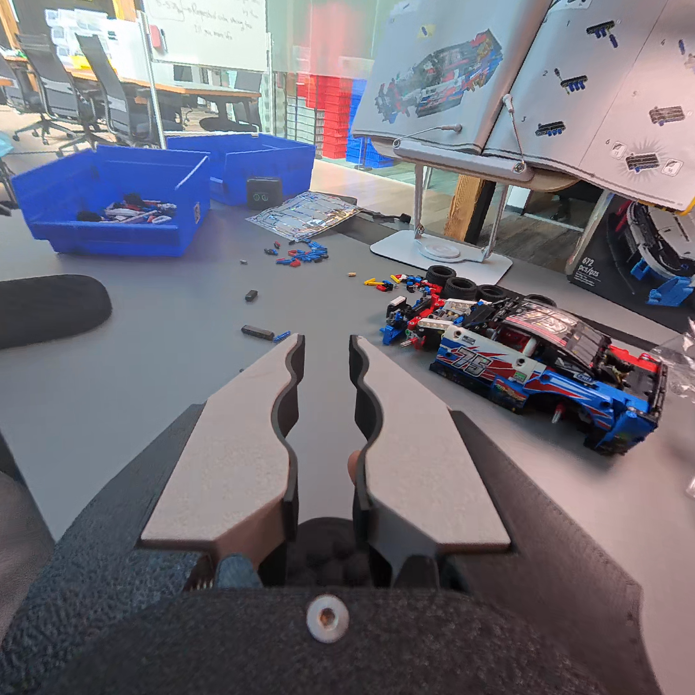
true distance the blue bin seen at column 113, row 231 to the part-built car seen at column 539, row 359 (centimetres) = 56.5
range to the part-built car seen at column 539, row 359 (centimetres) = 34.2
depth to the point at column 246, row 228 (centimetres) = 68.7
